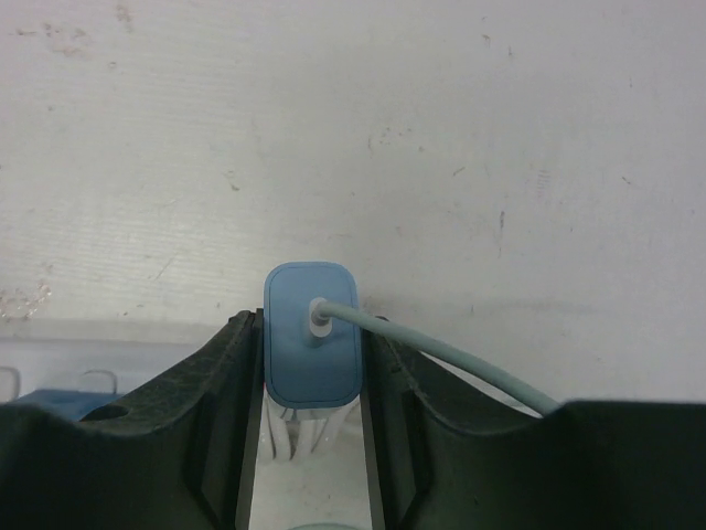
At what distance from the camera does the spot at pixel column 394, row 467 appear?
0.088 metres

distance camera the spot at pixel column 376, row 72
0.274 metres

checking depth order, the spot at pixel column 349, row 314 or the spot at pixel column 341, row 167 nearer the camera?
the spot at pixel column 349, row 314

Compute the depth of the spot at pixel column 288, row 99 in camera coordinates.
0.263 metres

